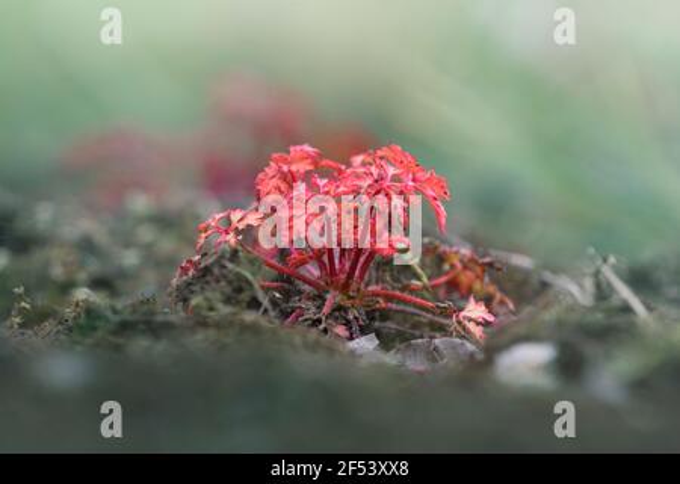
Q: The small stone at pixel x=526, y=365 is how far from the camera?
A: It's 35.9 cm away.
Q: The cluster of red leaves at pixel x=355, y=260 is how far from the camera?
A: It's 43.6 cm away.
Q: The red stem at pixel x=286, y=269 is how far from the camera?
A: It's 44.0 cm away.
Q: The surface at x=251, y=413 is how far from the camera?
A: It's 33.7 cm away.
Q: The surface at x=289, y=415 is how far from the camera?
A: It's 33.6 cm away.
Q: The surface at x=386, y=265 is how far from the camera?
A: It's 49.8 cm away.
